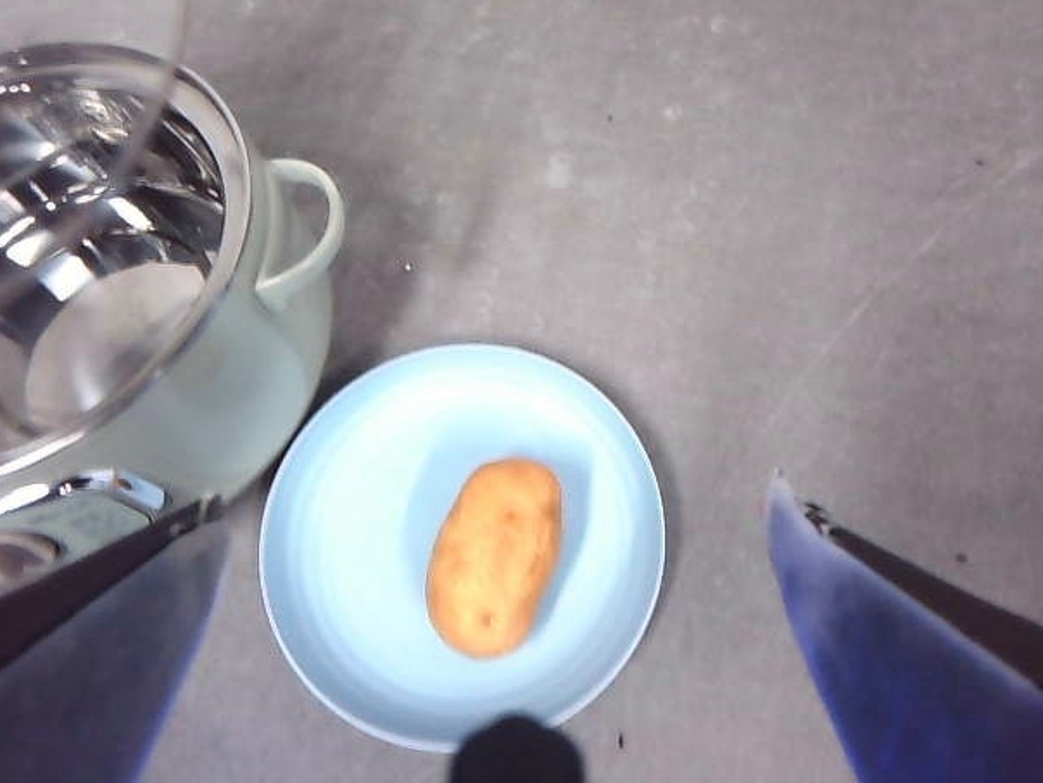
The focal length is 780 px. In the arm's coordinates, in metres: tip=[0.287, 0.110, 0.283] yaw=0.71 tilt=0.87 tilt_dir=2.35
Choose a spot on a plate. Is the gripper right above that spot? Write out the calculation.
Plate: pixel (373, 472)
Going straight down, the gripper lands at: (542, 692)
Gap right in the picture: about -0.090 m
Gap up in the picture: about 0.110 m
Picture right, in the arm's axes = (cos(yaw), sin(yaw)) = (cos(0.71), sin(0.71)) = (0.758, 0.652)
Picture up, in the arm's axes = (-sin(yaw), cos(yaw)) = (-0.652, 0.758)
Move = gap right * picture right + gap up * picture up = -0.090 * (0.758, 0.652) + 0.110 * (-0.652, 0.758) = (-0.140, 0.025) m
Goal = tip + move = (0.287, 0.110) + (-0.140, 0.025) = (0.147, 0.135) m
Distance to move = sqrt((-0.140)^2 + 0.025^2) = 0.142 m
Lined up (within 0.02 m)? 0.142 >= 0.02, so no
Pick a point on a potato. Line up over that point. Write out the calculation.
Potato: pixel (496, 550)
Going straight down, the gripper lands at: (542, 692)
Gap right in the picture: about -0.019 m
Gap up in the picture: about 0.053 m
Picture right, in the arm's axes = (cos(yaw), sin(yaw)) = (cos(0.71), sin(0.71)) = (0.758, 0.652)
Picture up, in the arm's axes = (-sin(yaw), cos(yaw)) = (-0.652, 0.758)
Move = gap right * picture right + gap up * picture up = -0.019 * (0.758, 0.652) + 0.053 * (-0.652, 0.758) = (-0.049, 0.028) m
Goal = tip + move = (0.287, 0.110) + (-0.049, 0.028) = (0.238, 0.138) m
Distance to move = sqrt((-0.049)^2 + 0.028^2) = 0.056 m
Lined up before moving (within 0.02 m)? 0.056 >= 0.02, so no
